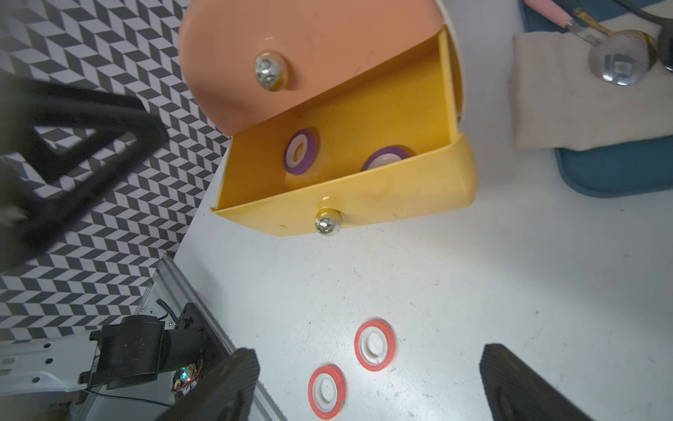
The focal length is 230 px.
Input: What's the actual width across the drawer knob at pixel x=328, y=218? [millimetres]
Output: 21 mm
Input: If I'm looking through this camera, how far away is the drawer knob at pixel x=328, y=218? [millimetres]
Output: 186 mm
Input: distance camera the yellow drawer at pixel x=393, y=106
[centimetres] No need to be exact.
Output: 24 cm
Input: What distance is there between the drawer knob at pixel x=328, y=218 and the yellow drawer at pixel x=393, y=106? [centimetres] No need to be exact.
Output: 13 cm
